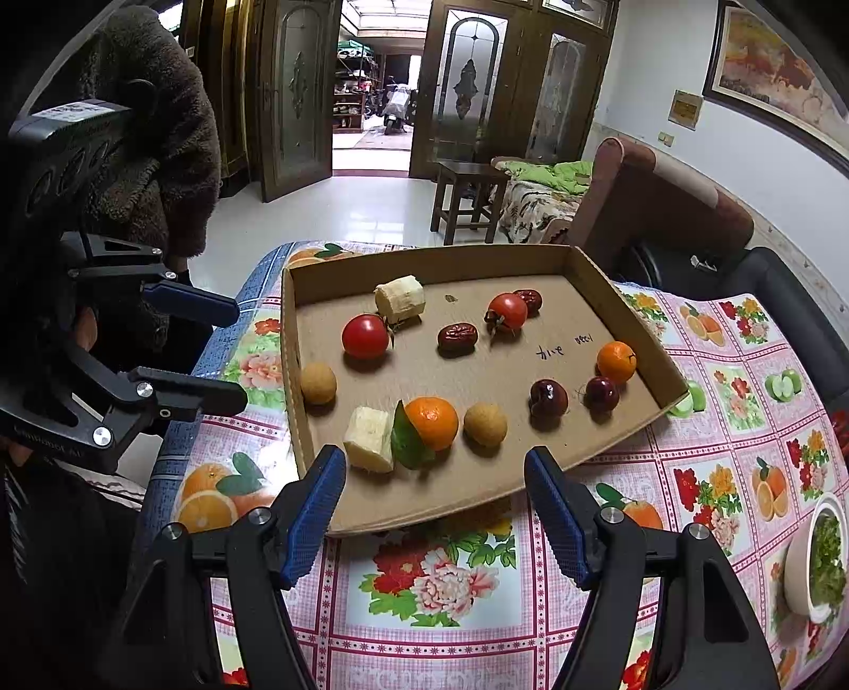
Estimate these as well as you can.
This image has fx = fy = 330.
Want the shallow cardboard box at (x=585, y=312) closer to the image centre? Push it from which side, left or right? Right
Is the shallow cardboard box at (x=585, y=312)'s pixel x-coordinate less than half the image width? No
